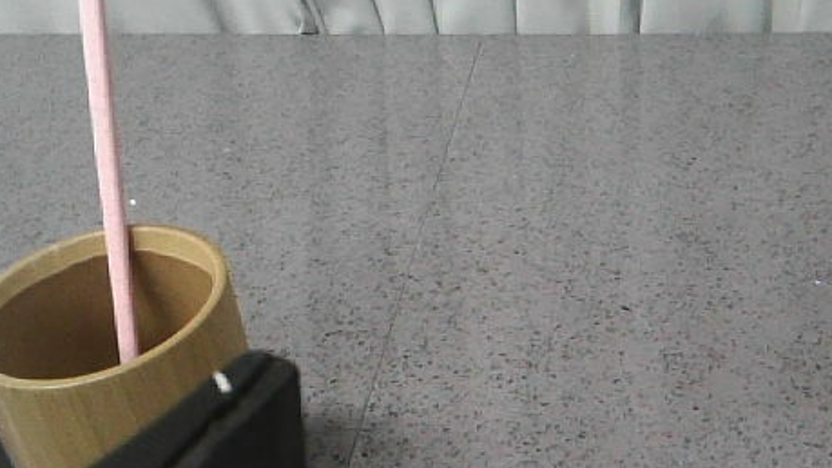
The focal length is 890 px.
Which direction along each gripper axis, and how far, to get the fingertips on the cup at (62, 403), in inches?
5.8 inches left; 3.5 inches down; 4.9 inches forward.
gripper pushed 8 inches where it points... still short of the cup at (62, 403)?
No.
